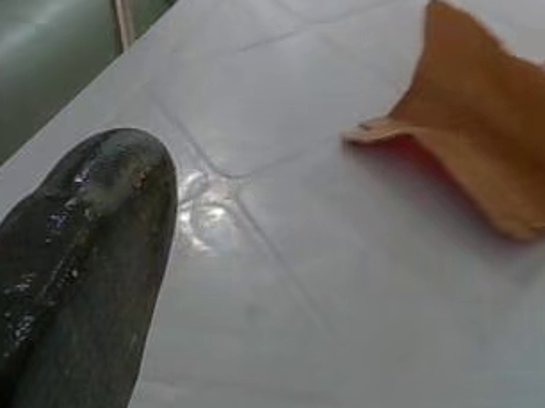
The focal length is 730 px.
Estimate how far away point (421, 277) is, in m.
0.252
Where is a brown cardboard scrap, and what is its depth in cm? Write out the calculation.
Location: (517, 139)
Endpoints: (462, 186), (537, 67)
Apparent span = √((537 − 462)² + (186 − 67)²) = 141 px
Actual span ≈ 5.5 cm
Distance from the camera = focal length × actual span / apparent span = 730 × 5.5 / 141 = 28.5 cm
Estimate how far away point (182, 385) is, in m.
0.209
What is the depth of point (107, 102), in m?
0.358
